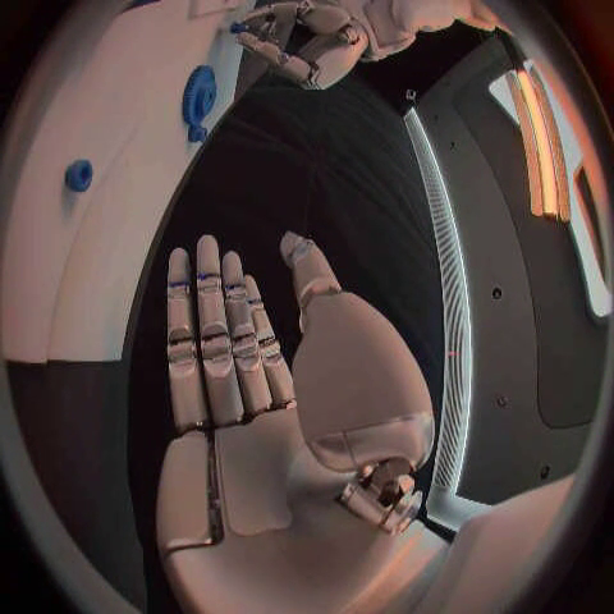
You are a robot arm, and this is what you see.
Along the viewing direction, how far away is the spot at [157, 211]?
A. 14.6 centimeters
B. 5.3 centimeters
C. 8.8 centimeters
A
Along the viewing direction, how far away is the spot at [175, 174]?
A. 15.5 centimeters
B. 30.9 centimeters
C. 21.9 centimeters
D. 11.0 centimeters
A
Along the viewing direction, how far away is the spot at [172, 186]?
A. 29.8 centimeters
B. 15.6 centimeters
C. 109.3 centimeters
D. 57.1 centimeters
B
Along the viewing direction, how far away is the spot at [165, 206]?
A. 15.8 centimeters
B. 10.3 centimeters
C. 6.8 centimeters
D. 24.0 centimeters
A
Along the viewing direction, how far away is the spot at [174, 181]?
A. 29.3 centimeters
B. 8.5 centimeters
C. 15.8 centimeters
C
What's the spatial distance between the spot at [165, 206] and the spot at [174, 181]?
2.9 centimeters.
